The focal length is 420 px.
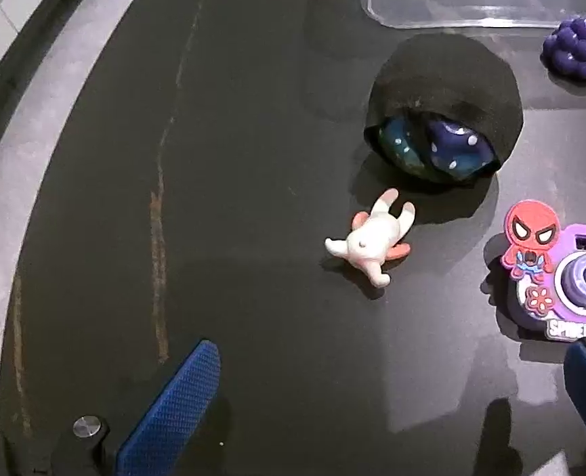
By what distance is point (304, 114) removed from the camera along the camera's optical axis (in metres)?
0.228

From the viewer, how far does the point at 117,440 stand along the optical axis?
2.86 inches

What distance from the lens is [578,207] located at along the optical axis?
0.165 metres

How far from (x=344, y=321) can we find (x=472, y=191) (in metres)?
0.085

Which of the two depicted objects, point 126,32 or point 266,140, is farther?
point 126,32

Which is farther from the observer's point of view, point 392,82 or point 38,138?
point 38,138

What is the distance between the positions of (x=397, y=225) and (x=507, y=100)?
0.070 metres

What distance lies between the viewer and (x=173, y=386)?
0.093 m

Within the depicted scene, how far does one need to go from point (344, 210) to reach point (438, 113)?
71 mm

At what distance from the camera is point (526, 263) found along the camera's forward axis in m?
0.145

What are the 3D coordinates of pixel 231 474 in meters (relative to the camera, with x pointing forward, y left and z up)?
(0.166, 0.033, -0.105)

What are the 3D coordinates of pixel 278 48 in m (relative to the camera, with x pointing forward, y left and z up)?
(0.257, 0.014, 0.124)

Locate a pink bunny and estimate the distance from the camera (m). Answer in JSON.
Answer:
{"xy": [371, 240], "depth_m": 0.171}

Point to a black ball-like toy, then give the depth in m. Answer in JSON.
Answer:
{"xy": [445, 114], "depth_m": 0.140}

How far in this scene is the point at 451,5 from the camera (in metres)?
0.215

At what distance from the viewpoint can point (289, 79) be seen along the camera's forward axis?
0.243m

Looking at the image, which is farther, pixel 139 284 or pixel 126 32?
pixel 126 32

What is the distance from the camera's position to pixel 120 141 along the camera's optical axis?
0.867 ft

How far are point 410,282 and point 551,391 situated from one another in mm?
79

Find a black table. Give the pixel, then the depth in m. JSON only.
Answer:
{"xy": [269, 86], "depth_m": 0.245}
